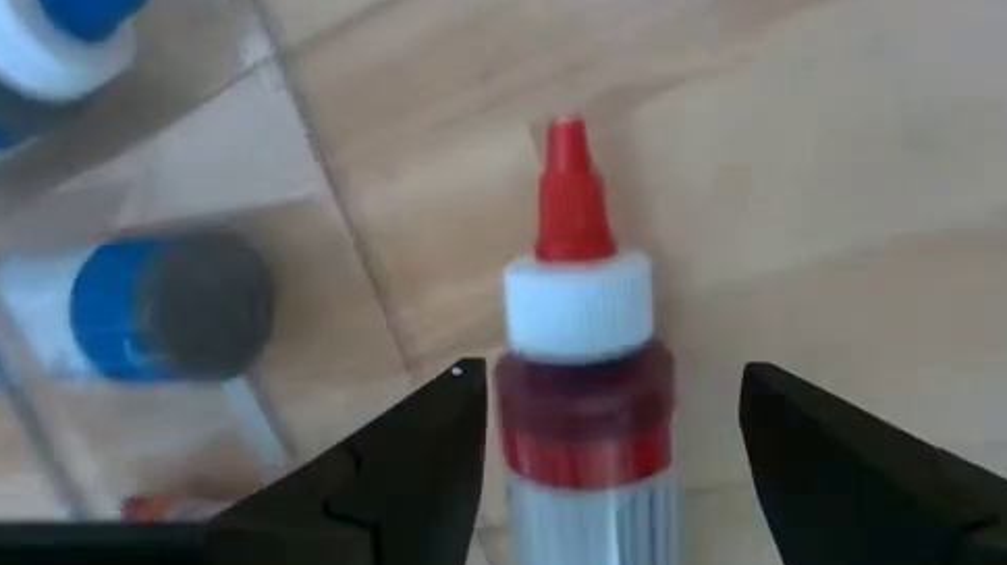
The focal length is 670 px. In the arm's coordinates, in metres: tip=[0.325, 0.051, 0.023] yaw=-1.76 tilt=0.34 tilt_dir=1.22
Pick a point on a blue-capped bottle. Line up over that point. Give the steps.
Blue-capped bottle: at (9, 32)
Spot straight below the gripper: (635, 358)
Offset right in the image ~ -0.125 m
Offset up in the image ~ 0.057 m
Image right, in the arm's axes = (cos(yaw), sin(yaw)) = (cos(-1.76), sin(-1.76)) = (-0.188, -0.982)
Image up, in the arm's axes = (-sin(yaw), cos(yaw)) = (0.982, -0.188)
Move = offset right * image right + offset up * image up = -0.125 * (-0.188, -0.982) + 0.057 * (0.982, -0.188) = (0.079, 0.112) m
Goal = tip + move = (0.325, 0.051) + (0.079, 0.112) = (0.404, 0.163) m
Length of the move = sqrt(0.079**2 + 0.112**2) = 0.137 m
Lined up before moving (within 0.02 m)? 0.137 >= 0.02, so no
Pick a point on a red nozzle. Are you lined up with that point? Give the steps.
Red nozzle: at (578, 239)
Spot straight below the gripper: (635, 358)
Offset right in the image ~ -0.012 m
Offset up in the image ~ 0.020 m
Image right, in the arm's axes = (cos(yaw), sin(yaw)) = (cos(-1.76), sin(-1.76)) = (-0.188, -0.982)
Image up, in the arm's axes = (-sin(yaw), cos(yaw)) = (0.982, -0.188)
Move = offset right * image right + offset up * image up = -0.012 * (-0.188, -0.982) + 0.020 * (0.982, -0.188) = (0.022, 0.008) m
Goal = tip + move = (0.325, 0.051) + (0.022, 0.008) = (0.347, 0.059) m
Length of the move = sqrt(0.022**2 + 0.008**2) = 0.023 m
Lined up (within 0.02 m)? 0.023 >= 0.02, so no
